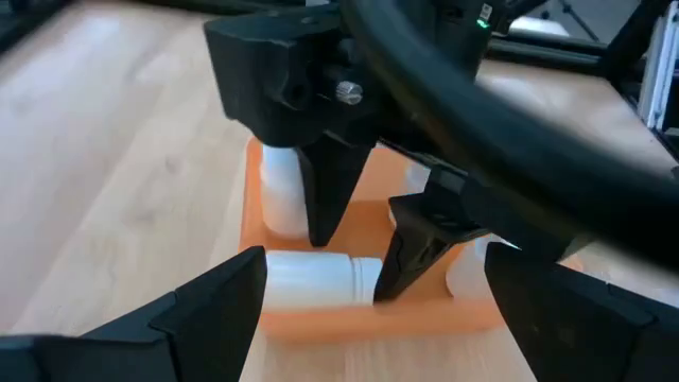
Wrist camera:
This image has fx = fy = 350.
the bottle at [314, 279] side relative to gripper (left/right) ... left
the bottle at [314, 279] forward offset from the jaw tips along the tool axis ... 7.7 cm
the bottle at [314, 279] vert. offset from the tool axis, wrist cam ... 6.1 cm down
